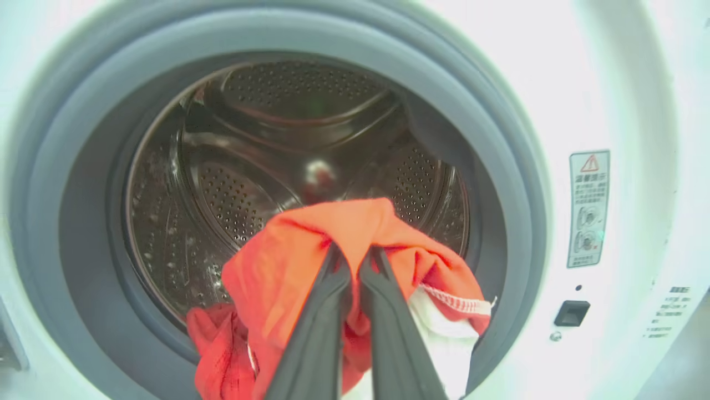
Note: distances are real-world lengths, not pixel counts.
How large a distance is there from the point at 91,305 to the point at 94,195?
0.08m

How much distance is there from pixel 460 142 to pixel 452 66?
42mm

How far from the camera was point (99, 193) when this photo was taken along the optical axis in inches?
7.67

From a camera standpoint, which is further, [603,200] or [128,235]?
[128,235]

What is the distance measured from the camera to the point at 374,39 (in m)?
0.12

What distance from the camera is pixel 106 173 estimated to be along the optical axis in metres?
0.19

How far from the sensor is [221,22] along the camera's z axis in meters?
0.12

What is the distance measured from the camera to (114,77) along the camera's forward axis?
0.425ft

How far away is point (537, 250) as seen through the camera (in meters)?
0.18

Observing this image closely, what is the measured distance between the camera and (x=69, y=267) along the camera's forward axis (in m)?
0.17

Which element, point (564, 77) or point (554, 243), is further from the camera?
point (554, 243)

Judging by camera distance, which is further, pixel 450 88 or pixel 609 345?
pixel 609 345

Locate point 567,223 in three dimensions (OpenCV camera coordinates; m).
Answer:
(0.135, 0.006, 0.169)

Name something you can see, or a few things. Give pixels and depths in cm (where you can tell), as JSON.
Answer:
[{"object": "perforated steel drum", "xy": [250, 166]}, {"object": "washing machine", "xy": [610, 83], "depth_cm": 13.3}, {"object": "clothes", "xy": [311, 249]}]

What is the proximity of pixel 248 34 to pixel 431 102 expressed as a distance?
0.312ft

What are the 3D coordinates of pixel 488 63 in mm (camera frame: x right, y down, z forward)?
(65, -74, 130)

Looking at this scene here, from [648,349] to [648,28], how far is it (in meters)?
0.22

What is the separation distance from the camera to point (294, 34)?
12.4cm
